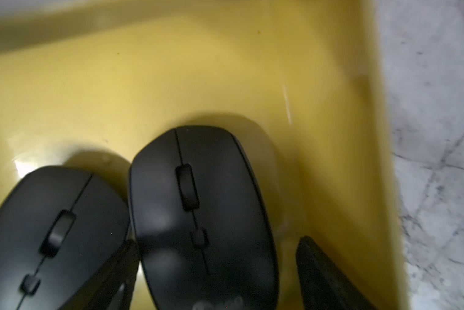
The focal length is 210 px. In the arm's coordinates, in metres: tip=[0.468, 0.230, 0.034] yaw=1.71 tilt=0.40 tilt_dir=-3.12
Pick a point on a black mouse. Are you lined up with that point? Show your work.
Black mouse: pixel (200, 224)
Going straight down, the gripper lands at: (214, 254)
Error right in the image ≈ -0.007 m
Error up in the image ≈ 0.018 m
Image right, in the arm's axes = (cos(yaw), sin(yaw)) = (cos(1.71), sin(1.71)) = (-0.139, 0.990)
Image up, in the arm's axes = (-sin(yaw), cos(yaw)) = (-0.990, -0.139)
Move = error right × image right + error up × image up = -0.007 × (-0.139, 0.990) + 0.018 × (-0.990, -0.139) = (-0.017, -0.009) m
Target = tip + move = (0.468, 0.230) + (-0.017, -0.009) = (0.451, 0.221) m
Distance to move = √((-0.017)² + (-0.009)²) = 0.019 m
Lined up (within 0.02 m)? 0.019 < 0.02, so yes
